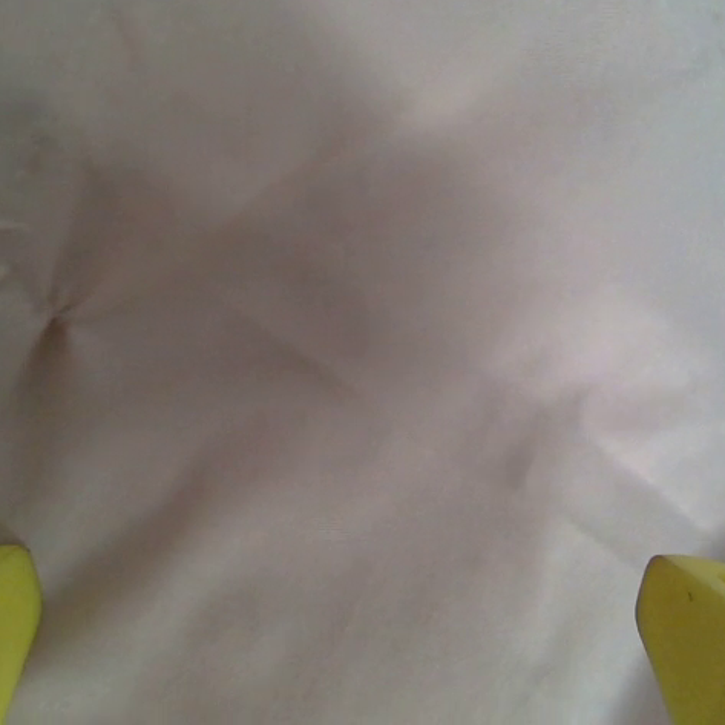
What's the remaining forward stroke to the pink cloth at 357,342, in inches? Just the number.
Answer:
1.8
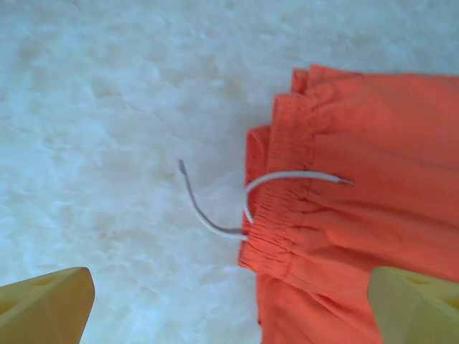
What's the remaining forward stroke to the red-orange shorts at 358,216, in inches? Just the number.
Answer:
5.3
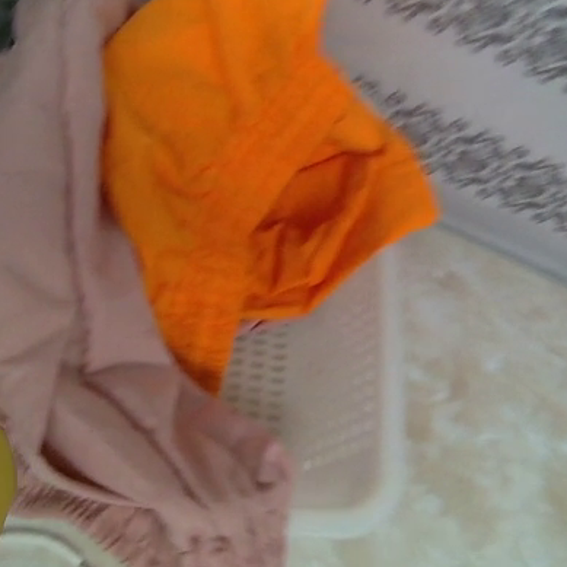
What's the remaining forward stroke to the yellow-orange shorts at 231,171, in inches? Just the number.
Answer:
10.6
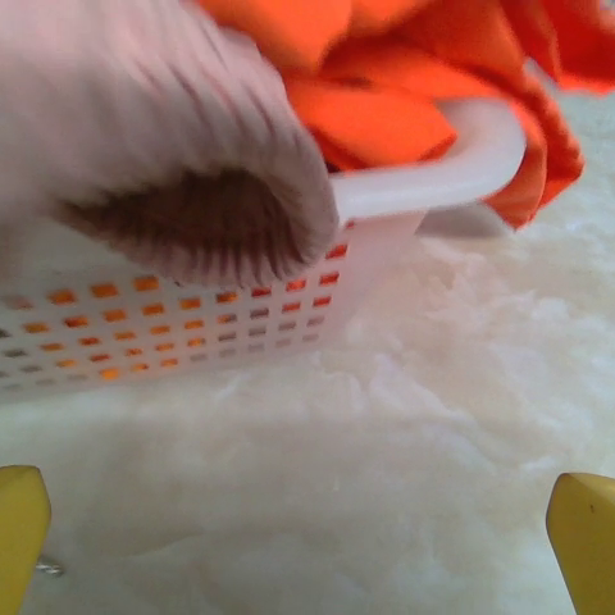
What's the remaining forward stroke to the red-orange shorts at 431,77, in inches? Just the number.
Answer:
3.3
